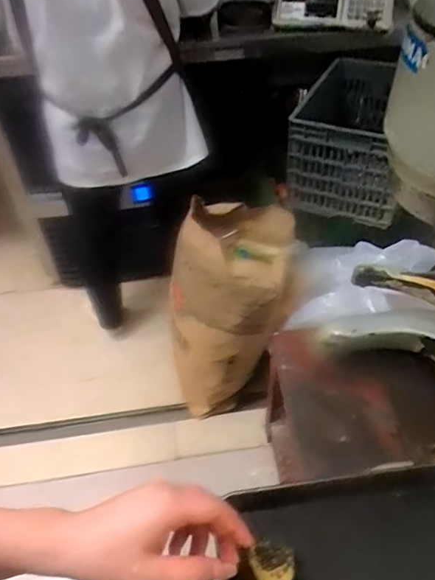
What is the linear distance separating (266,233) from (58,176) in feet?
1.834

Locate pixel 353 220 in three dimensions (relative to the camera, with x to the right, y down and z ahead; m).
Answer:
(0.379, -0.193, 1.331)

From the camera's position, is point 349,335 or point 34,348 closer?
point 349,335

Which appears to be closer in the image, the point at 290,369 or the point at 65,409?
the point at 290,369

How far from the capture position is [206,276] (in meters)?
1.230

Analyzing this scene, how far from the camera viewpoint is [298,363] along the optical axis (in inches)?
41.68

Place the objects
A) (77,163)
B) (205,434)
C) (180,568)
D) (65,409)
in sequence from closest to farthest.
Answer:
(180,568) < (77,163) < (205,434) < (65,409)

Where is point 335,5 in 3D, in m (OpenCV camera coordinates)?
(0.368, -0.883, 1.491)

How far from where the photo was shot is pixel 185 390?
143.3cm

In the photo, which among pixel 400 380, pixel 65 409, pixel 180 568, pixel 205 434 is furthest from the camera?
pixel 65 409

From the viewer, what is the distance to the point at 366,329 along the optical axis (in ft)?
3.389

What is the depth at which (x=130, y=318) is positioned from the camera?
5.992ft

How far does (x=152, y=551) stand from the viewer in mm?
343

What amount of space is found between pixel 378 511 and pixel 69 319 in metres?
1.419

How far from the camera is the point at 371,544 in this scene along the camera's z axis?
0.486 m

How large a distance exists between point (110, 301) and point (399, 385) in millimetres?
1226

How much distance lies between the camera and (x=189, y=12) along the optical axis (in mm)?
1206

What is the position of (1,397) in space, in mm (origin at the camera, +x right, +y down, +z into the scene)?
(-734, 365, 1637)

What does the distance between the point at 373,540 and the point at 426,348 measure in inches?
24.11

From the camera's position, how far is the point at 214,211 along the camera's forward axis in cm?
129.8

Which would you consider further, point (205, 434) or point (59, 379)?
point (59, 379)

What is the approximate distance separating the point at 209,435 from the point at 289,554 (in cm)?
100.5

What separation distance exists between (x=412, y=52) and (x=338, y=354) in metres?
0.703
